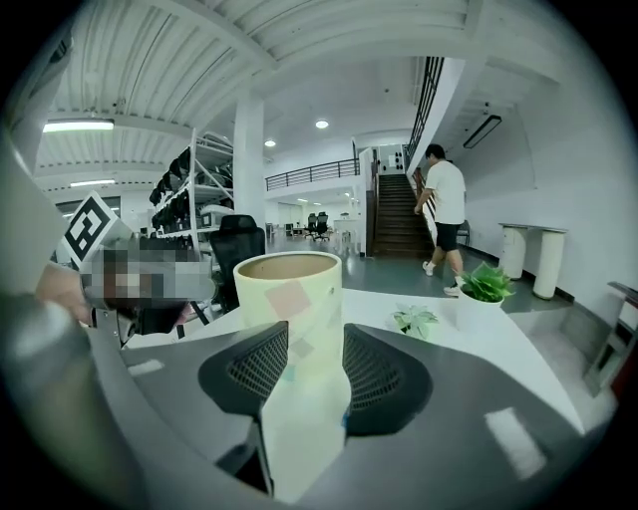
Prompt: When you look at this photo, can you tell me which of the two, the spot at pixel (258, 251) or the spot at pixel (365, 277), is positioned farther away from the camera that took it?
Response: spot at pixel (365, 277)

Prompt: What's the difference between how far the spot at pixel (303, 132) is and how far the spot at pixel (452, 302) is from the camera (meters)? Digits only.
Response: 4.63

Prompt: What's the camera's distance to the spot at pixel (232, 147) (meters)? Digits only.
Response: 1.37

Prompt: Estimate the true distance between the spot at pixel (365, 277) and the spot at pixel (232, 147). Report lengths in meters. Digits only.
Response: 2.25

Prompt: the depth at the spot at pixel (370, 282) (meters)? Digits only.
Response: 1.77

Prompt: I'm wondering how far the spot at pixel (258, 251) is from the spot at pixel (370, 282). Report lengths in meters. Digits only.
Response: 1.32

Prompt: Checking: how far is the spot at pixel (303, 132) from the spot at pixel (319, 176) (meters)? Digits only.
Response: 1.87

